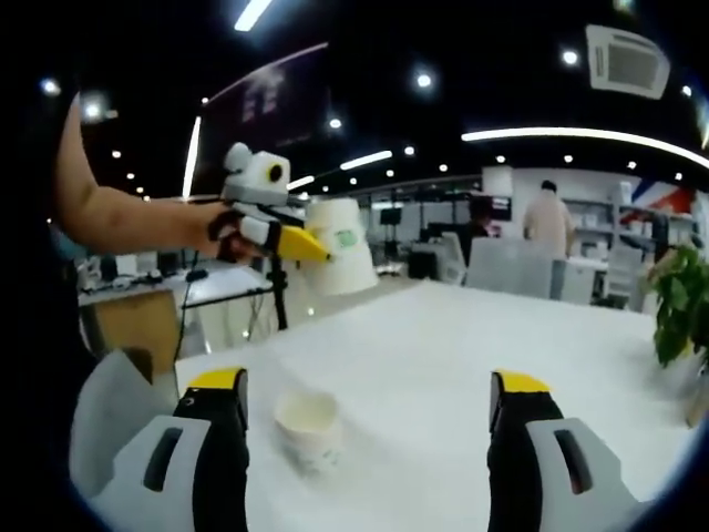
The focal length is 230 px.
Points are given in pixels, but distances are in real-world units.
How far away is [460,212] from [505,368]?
5.299 meters

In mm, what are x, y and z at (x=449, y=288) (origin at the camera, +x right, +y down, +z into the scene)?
(421, 95, 1134)

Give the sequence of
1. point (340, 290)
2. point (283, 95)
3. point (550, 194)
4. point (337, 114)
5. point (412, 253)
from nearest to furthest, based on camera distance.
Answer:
point (340, 290) → point (283, 95) → point (550, 194) → point (337, 114) → point (412, 253)

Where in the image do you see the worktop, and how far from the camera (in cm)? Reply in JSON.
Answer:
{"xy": [443, 366], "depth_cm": 46.9}

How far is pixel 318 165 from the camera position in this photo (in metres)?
5.249

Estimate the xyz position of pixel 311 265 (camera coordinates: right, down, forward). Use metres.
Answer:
(-0.049, -0.004, 0.211)

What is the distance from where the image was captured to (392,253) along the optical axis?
5874 mm

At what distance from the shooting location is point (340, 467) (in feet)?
0.742

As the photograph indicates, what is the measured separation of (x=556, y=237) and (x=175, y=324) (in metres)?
3.428

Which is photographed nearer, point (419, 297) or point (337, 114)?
point (419, 297)

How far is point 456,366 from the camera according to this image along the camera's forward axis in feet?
1.516

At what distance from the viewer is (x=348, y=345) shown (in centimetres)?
58.7

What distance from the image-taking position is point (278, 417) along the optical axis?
0.201 m

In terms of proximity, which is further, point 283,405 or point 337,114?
point 337,114

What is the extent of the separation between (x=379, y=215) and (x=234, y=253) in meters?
5.749

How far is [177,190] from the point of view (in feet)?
14.197

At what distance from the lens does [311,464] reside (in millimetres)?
206

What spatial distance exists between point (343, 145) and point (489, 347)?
485.3cm
